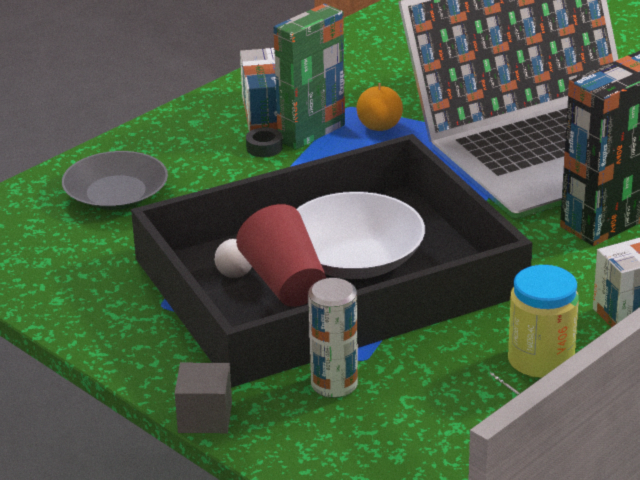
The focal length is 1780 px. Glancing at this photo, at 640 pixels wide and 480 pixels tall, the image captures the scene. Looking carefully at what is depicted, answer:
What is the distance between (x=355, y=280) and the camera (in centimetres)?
220.0

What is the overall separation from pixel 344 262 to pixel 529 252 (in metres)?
0.24

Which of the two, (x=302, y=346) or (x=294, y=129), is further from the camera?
(x=294, y=129)

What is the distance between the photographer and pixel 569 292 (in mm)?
1979

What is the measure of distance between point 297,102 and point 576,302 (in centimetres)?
60.6

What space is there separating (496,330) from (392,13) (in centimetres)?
86.8

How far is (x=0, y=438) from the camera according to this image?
298.4cm

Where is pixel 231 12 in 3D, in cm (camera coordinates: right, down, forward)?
(-21.6, -55.5, 433.4)

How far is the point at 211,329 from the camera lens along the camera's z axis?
80.22 inches

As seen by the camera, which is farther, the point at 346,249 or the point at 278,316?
the point at 346,249

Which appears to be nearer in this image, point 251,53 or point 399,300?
point 399,300

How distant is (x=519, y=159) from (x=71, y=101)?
69.75 inches

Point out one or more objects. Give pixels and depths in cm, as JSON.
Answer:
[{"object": "jar", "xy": [542, 319], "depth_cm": 198.0}]

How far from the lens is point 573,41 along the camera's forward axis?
8.361 ft

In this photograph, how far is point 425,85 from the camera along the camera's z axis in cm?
245.8

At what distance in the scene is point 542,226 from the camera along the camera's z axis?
2301mm

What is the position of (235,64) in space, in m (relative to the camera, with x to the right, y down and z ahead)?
(-0.195, -0.406, 4.104)

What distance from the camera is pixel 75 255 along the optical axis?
7.439 ft
